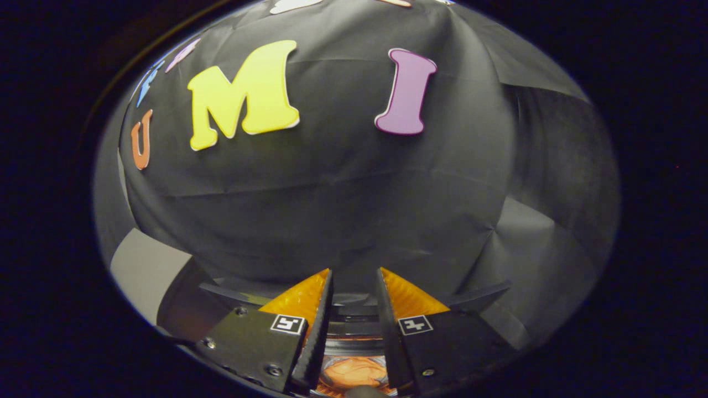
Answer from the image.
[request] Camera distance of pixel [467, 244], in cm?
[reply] The depth is 50.8 centimetres.
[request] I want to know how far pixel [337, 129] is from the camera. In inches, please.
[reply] It's roughly 16.1 inches from the lens.
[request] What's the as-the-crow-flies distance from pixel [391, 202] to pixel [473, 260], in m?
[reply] I'd say 0.394 metres.
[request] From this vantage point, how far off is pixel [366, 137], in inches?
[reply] 17.1 inches, roughly.
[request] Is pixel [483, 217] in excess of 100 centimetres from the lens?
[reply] Nope.
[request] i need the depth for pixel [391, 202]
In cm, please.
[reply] Roughly 55.6 centimetres.
